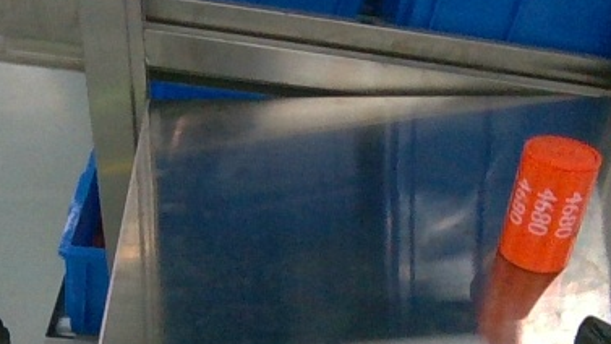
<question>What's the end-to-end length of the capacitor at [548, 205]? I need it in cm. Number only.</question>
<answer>9.3</answer>
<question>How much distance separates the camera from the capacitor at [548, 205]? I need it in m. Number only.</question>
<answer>0.425</answer>
